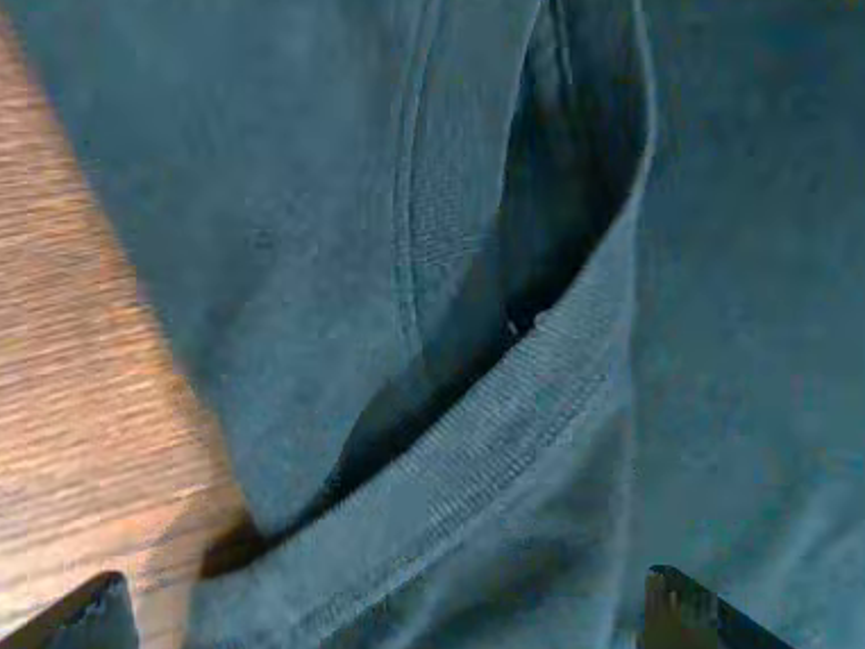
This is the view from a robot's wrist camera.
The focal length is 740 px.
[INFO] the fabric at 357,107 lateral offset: Left by 7mm
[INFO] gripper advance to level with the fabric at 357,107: 90mm
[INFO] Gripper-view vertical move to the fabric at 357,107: Up
